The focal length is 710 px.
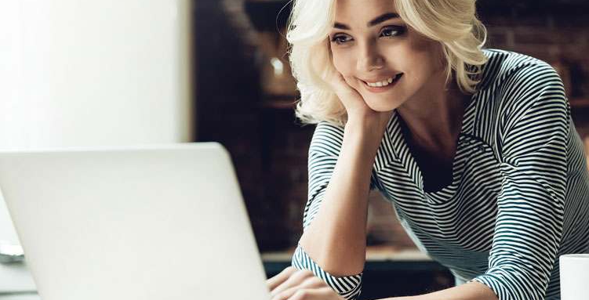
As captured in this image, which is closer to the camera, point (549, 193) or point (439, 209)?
point (549, 193)

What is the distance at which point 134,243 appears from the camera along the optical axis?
650mm

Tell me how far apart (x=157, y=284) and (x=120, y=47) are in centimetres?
155

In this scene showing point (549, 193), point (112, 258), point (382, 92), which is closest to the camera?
point (112, 258)

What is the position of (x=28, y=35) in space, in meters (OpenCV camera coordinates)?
(-0.76, -0.33, 2.05)

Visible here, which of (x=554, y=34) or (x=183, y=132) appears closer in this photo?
(x=183, y=132)

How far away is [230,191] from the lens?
0.59 m

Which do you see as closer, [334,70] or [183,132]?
[334,70]

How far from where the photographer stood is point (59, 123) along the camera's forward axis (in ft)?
6.79

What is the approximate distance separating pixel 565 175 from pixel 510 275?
188 mm

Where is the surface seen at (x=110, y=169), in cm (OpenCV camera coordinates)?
(-16, 2, 63)

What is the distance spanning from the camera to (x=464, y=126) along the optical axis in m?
1.19

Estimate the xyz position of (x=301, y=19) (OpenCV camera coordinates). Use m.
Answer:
(0.01, -0.22, 1.20)

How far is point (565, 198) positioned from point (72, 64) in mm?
1448

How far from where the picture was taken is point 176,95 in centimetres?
214

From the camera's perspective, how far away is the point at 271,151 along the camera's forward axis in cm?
322

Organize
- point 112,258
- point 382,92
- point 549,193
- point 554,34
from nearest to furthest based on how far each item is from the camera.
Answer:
1. point 112,258
2. point 549,193
3. point 382,92
4. point 554,34

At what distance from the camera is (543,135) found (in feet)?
3.37

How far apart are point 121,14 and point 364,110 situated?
3.77 feet

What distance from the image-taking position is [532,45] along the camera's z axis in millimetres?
3096

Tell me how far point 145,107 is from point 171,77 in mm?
118

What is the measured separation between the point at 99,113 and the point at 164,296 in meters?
1.51

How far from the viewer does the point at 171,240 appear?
2.06 feet
